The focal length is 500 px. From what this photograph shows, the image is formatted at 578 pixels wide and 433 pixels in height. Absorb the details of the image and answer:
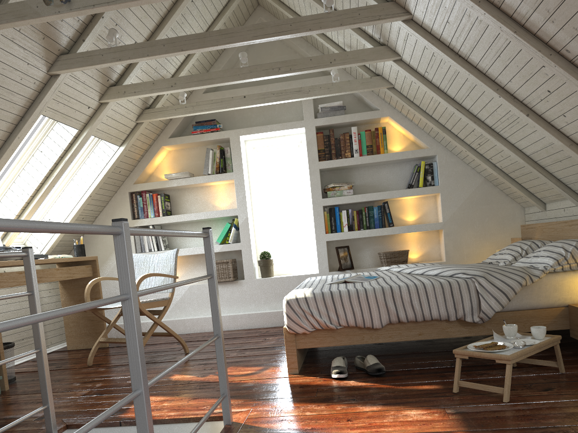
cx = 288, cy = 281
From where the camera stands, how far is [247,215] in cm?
460

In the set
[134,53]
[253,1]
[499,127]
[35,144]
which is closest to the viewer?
[134,53]

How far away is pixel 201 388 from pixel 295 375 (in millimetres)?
516

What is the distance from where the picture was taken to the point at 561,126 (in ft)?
8.47

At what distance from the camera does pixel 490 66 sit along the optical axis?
2.55 meters

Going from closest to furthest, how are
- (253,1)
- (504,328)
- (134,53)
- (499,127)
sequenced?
1. (504,328)
2. (134,53)
3. (499,127)
4. (253,1)

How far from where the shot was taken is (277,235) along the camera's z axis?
16.2 feet

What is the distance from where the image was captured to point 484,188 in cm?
431

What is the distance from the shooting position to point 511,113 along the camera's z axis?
2.85 metres

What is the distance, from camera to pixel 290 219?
193 inches

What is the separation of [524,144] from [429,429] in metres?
2.14

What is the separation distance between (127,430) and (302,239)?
2.99 metres

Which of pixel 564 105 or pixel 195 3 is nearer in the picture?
pixel 564 105

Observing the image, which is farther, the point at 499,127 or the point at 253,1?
the point at 253,1

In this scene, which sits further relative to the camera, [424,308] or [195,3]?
[195,3]

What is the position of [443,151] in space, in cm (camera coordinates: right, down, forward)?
(135, -113, 433)

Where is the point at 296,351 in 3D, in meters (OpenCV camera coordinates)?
(0.04, 0.40, 2.79)

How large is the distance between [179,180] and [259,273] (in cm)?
116

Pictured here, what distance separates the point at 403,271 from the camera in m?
3.41

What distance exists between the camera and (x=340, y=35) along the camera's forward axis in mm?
3676

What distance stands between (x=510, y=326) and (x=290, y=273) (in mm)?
2655

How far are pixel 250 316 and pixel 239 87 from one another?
2.17 meters

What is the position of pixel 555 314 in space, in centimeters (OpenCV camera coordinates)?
(140, 18, 260)
